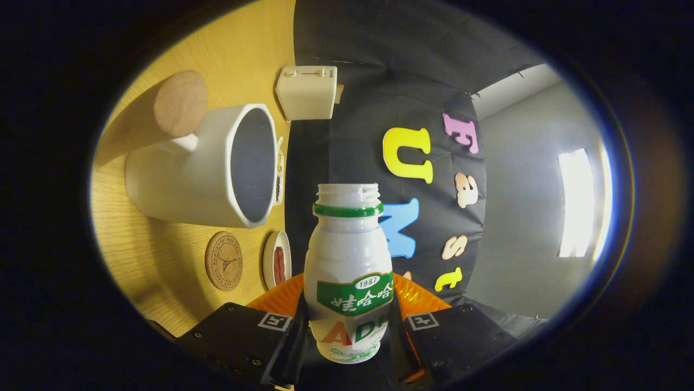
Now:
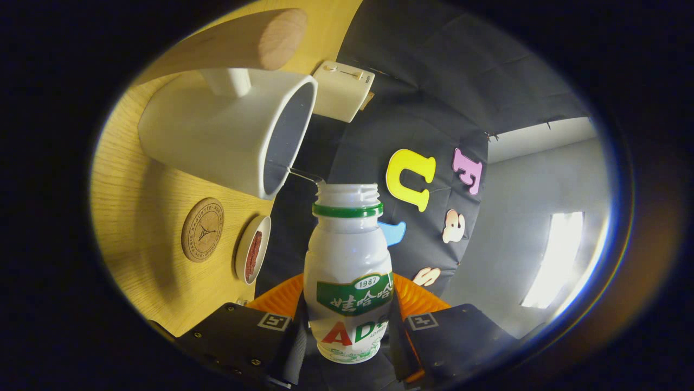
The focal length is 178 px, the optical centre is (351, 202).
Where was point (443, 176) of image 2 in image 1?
[439, 143]
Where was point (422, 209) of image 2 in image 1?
[429, 181]
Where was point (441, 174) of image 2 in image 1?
[437, 142]
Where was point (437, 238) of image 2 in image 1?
[453, 205]
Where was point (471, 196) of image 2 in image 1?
[474, 155]
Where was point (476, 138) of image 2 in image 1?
[459, 99]
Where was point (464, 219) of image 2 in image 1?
[474, 179]
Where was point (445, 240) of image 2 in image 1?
[462, 205]
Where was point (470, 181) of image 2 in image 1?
[468, 141]
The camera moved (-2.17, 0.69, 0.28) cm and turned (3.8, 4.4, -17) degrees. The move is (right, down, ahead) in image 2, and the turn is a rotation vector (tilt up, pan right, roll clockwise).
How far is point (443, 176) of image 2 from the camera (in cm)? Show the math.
Same point in image 1: (439, 143)
Lens distortion: too large to triangulate
Depth by eye ~ 98.6 cm
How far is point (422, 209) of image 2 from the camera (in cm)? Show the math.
Same point in image 1: (429, 181)
Lens distortion: small
Corrected for the turn = (429, 181) rotated by (-3.8, -4.4, 17) degrees = (414, 214)
Shift in x = 414 - 422 = -8 px, too small to triangulate
Depth by eye ~ 93.1 cm
